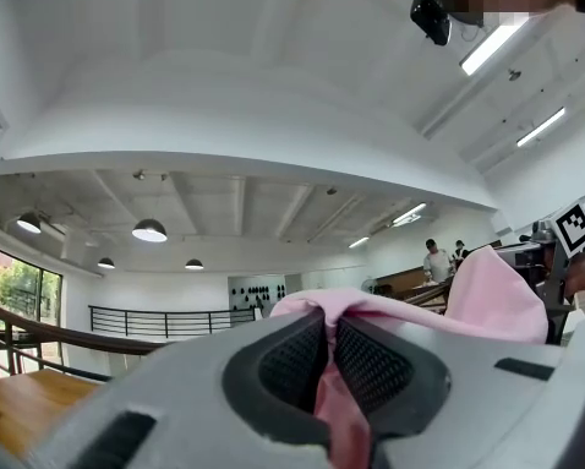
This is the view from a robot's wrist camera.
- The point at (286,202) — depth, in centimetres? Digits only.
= 545.5
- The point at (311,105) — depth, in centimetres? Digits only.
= 195.4
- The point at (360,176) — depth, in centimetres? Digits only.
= 169.0
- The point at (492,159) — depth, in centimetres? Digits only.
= 285.9
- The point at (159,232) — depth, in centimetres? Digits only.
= 266.8
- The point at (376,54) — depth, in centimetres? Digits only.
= 164.9
